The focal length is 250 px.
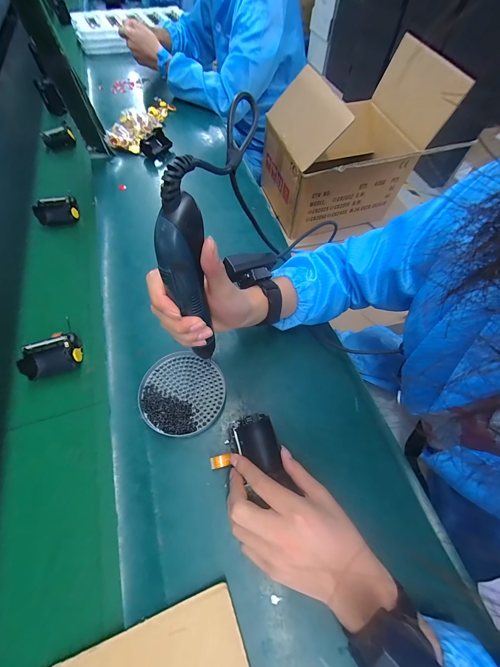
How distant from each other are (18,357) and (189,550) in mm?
336

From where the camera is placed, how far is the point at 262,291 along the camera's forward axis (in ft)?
1.07

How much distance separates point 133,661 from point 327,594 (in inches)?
7.65

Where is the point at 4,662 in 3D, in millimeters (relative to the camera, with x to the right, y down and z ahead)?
(-239, 320, 246)

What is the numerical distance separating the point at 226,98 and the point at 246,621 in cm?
110.8

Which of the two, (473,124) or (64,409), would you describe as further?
(473,124)

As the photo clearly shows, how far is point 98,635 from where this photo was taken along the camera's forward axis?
252 mm

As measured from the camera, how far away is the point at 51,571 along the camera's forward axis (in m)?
0.28

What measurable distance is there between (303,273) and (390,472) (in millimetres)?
291

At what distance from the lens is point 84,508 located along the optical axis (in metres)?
0.32

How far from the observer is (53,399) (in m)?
0.36

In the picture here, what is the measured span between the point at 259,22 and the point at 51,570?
119.9 cm

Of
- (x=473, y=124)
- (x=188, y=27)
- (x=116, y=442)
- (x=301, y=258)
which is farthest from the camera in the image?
(x=188, y=27)

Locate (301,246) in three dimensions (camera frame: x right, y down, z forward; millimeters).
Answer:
(164, -281, 814)

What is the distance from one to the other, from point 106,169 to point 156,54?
1.531ft

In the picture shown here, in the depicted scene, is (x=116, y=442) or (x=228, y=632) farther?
(x=116, y=442)

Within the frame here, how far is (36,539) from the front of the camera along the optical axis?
0.980 ft

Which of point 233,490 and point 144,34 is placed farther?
point 144,34

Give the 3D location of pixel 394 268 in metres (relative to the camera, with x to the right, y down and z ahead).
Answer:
(0.181, -0.082, 0.317)

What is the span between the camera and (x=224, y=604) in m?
0.25

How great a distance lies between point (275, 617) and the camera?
0.26 meters

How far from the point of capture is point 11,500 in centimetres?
31.4

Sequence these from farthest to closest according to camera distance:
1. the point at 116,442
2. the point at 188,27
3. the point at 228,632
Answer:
the point at 188,27 > the point at 116,442 > the point at 228,632
